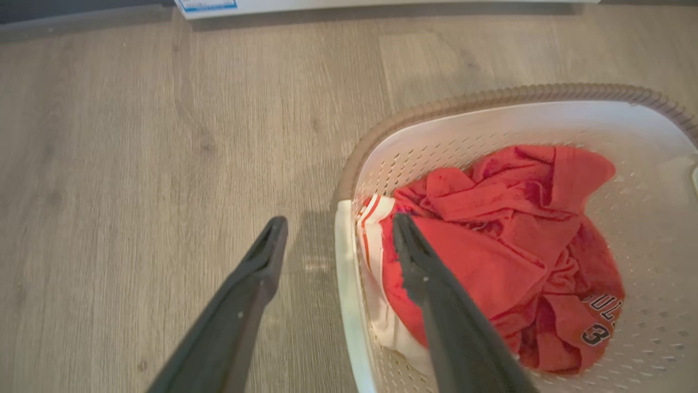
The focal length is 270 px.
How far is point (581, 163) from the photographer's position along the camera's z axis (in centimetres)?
24.5

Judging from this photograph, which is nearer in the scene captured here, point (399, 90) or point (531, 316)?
point (531, 316)

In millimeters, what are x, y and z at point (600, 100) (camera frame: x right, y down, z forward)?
(191, -67, 194)

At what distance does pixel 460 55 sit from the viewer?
14.96 inches

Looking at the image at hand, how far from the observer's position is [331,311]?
11.36 inches

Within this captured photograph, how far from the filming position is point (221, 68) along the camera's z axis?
14.13 inches

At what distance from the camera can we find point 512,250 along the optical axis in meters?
0.25

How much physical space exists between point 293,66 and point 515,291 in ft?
1.20

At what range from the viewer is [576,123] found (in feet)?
0.72

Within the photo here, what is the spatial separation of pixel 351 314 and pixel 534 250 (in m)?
0.21

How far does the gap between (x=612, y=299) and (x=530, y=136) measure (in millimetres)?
182

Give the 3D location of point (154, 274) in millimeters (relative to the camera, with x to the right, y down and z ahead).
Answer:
(-216, 97, 292)

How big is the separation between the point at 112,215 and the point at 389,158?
0.33 m

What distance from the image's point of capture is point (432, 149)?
0.23 m

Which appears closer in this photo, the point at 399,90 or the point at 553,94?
the point at 553,94

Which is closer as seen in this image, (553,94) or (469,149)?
(553,94)

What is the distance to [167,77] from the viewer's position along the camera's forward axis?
0.35m
